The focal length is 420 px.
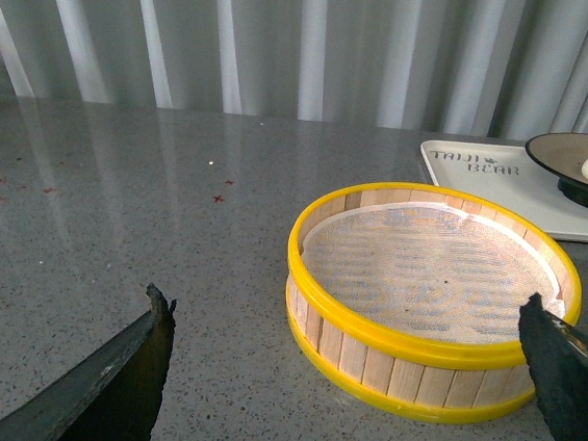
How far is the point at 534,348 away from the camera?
91mm

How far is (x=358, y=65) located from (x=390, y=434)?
648 millimetres

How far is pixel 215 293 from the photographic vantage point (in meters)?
0.36

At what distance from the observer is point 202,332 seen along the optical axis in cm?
32.5

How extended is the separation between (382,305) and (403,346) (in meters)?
0.09

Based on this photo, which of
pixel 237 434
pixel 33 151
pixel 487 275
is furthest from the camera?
pixel 33 151

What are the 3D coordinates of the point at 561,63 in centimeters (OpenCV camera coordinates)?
(43.3, -25.4, 66.2)

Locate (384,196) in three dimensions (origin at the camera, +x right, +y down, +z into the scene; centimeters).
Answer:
(9.0, -2.4, 41.3)

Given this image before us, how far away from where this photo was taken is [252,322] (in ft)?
1.10

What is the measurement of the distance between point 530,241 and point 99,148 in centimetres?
59.1

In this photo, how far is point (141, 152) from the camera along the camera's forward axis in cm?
62.8

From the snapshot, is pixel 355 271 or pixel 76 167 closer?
pixel 355 271

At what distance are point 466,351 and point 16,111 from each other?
0.87 meters

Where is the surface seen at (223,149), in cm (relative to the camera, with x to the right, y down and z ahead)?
(-10.9, -11.0, 65.0)

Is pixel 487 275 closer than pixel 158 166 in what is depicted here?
Yes

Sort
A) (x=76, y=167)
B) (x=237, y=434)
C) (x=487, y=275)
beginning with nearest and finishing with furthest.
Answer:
(x=237, y=434) → (x=487, y=275) → (x=76, y=167)

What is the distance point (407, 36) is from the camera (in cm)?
68.8

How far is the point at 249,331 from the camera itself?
1.072 feet

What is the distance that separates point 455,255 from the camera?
37.6 cm

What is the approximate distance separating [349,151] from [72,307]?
1.489ft

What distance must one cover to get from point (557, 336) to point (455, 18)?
73.5 cm

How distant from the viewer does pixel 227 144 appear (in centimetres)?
66.9

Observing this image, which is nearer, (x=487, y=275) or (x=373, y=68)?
(x=487, y=275)
